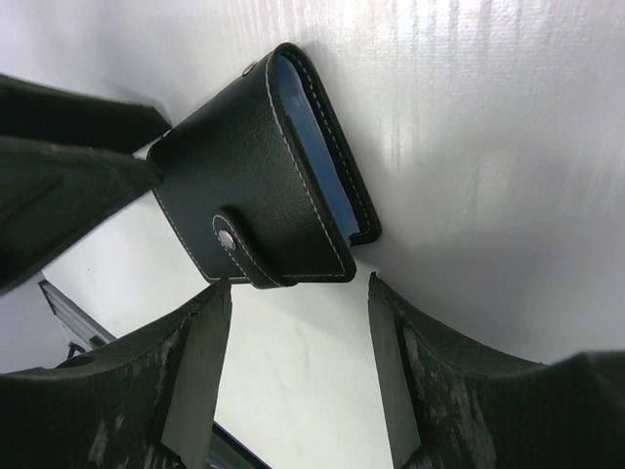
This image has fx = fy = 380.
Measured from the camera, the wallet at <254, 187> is 0.136 meters away.
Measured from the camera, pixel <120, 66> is 0.197 meters away.
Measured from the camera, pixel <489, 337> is 0.127 meters away.
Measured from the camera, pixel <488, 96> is 0.096 meters away.
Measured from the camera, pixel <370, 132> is 0.122 meters away.
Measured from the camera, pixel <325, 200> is 0.124 meters away.
